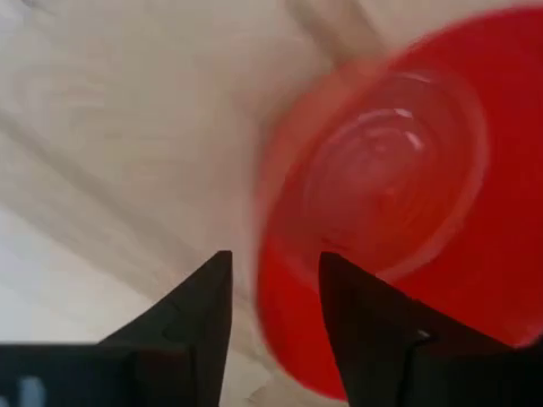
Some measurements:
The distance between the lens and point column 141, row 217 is 11.8 centimeters.
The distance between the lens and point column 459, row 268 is 14.9 centimeters.
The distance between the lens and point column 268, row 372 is 16.8 centimeters.
